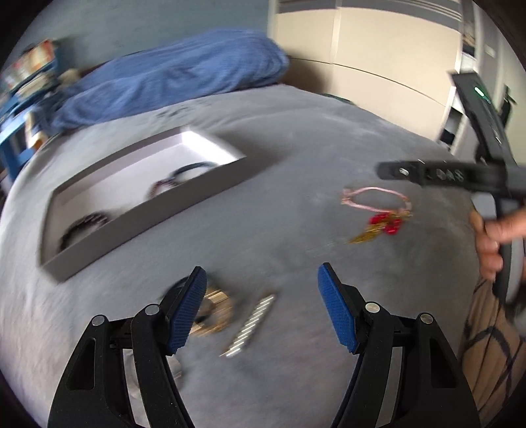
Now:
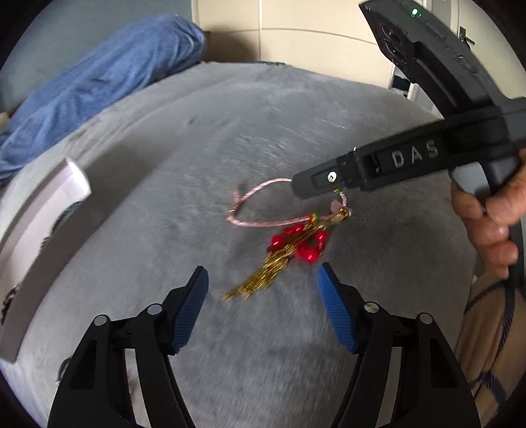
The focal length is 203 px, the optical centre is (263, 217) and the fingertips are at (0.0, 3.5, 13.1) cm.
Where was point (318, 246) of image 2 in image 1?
[396, 226]
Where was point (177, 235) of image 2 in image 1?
[311, 203]
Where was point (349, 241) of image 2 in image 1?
[409, 231]
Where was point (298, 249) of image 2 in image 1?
[385, 226]
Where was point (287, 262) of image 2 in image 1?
[380, 231]
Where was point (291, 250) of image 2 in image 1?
[383, 225]
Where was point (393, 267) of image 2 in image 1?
[429, 254]
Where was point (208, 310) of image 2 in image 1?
[337, 247]
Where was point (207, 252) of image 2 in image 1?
[333, 217]
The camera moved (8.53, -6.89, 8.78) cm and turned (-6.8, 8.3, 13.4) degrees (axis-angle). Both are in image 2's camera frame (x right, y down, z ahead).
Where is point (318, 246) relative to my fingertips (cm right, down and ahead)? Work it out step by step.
In image 1: (396, 226)
Lens distortion: too large to triangulate
Depth ≈ 13.5 cm
Right of the camera ≈ 3.8 cm
Down from the camera ≈ 2.0 cm
Offset = (right, down, depth) − fingertips = (3.8, 2.0, 13.5) − (0.0, 3.5, 13.1) = (3.8, -1.5, 0.4) cm
If I closed now, would that point be between the fingertips? maybe
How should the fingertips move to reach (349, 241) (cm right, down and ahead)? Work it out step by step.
In image 1: (409, 231)
Lens distortion: too large to triangulate
Depth ≈ 14.4 cm
Right of the camera ≈ 6.6 cm
Down from the camera ≈ 1.8 cm
Offset = (right, down, depth) − fingertips = (6.6, 1.8, 14.4) − (0.0, 3.5, 13.1) = (6.6, -1.7, 1.3) cm
If I closed now, would that point be between the fingertips? no
